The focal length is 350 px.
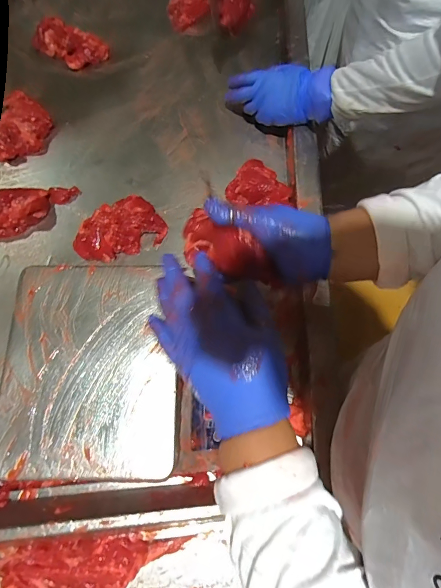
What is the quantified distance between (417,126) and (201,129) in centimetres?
35.4

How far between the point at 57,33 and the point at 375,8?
56.8cm

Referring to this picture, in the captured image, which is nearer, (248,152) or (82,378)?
(82,378)

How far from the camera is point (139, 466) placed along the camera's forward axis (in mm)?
341

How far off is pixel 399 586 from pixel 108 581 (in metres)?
0.371

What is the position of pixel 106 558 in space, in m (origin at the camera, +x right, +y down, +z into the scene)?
(-0.131, 0.306, 0.402)

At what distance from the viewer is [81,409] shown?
1.178ft

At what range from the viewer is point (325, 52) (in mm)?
1181

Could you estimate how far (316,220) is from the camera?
0.354 meters

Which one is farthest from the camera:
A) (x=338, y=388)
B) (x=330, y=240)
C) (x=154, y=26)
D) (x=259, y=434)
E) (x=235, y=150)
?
(x=154, y=26)

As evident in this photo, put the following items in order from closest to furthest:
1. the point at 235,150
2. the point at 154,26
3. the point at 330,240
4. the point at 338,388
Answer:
the point at 330,240, the point at 338,388, the point at 235,150, the point at 154,26

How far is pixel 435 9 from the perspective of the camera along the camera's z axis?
42.6 centimetres

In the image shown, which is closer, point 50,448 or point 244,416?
point 244,416

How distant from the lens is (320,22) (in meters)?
1.092

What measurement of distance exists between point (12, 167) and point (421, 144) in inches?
27.73

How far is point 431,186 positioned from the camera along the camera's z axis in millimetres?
332

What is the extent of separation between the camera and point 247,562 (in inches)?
9.15

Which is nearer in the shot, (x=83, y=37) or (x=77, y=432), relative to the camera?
(x=77, y=432)

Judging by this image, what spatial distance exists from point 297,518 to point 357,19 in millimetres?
670

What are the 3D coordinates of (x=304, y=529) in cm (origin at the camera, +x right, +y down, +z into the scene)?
(5.5, 15.4, 22.7)

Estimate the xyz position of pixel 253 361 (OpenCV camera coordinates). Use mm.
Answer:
(26, 52, 272)

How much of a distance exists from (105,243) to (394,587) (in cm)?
50.0

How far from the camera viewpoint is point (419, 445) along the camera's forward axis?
7.78 inches
